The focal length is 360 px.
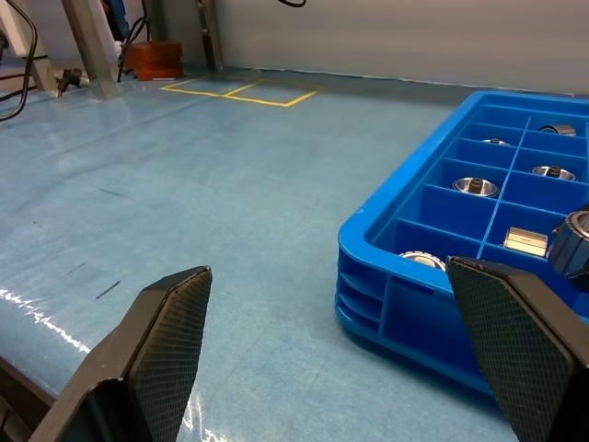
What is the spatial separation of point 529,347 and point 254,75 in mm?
791

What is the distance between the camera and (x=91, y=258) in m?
0.27

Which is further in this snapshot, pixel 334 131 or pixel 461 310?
pixel 334 131

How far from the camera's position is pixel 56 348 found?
0.20m

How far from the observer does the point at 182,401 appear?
0.261 ft

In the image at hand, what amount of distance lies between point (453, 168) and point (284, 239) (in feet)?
0.49

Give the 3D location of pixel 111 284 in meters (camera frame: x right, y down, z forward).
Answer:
(-0.123, 0.042, 0.239)

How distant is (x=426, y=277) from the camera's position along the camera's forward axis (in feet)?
0.51

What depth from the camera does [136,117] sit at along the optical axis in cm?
57.1

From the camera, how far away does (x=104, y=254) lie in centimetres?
26.9

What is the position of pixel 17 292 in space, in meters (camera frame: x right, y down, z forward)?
(-0.186, 0.047, 0.238)

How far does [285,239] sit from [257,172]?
0.13 metres

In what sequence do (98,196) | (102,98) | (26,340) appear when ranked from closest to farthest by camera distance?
1. (26,340)
2. (98,196)
3. (102,98)

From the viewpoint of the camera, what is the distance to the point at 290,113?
1.821ft

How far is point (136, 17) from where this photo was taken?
0.93 meters

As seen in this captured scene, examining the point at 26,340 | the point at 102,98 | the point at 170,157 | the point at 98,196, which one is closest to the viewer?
the point at 26,340

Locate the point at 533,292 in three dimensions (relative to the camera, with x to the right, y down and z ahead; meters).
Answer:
(0.049, 0.015, 0.075)

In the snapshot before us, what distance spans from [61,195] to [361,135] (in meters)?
0.35

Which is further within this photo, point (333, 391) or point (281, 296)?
point (281, 296)

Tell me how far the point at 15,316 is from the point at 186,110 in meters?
0.43

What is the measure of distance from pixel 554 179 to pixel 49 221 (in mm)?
406

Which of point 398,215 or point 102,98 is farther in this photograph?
point 102,98

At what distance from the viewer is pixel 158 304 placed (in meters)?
0.08
